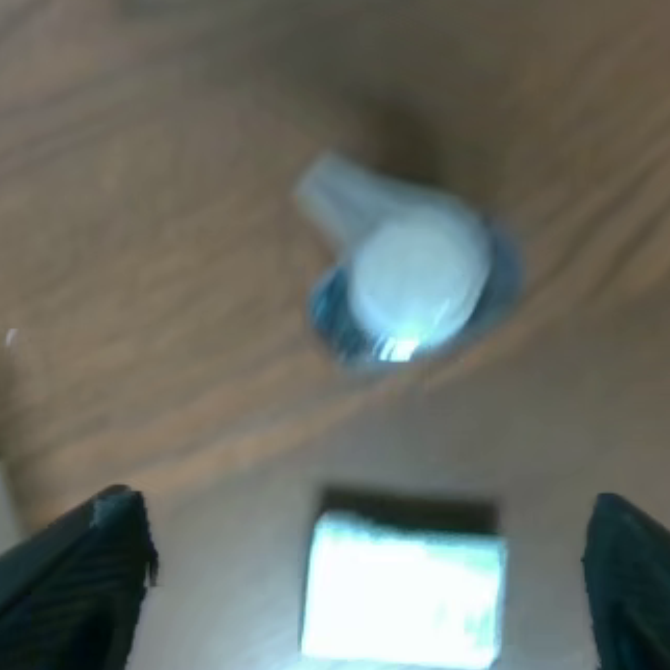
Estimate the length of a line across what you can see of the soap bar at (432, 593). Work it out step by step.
Physical size ≈ 8.6 cm
Opposite edges: (308, 583), (501, 599)
Apparent size = √((501 − 308)² + (599 − 583)²) = 194 px
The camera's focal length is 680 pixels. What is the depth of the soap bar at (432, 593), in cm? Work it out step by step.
Distance from the camera = focal length × physical size / apparent size = 680 × 8.6 / 194 = 30.1 cm
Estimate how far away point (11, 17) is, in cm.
37.2
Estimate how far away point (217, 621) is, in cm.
33.1
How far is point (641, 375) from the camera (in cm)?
33.1
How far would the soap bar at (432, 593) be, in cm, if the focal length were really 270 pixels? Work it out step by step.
Distance from the camera = focal length × physical size / apparent size = 270 × 8.6 / 194 = 12.0 cm
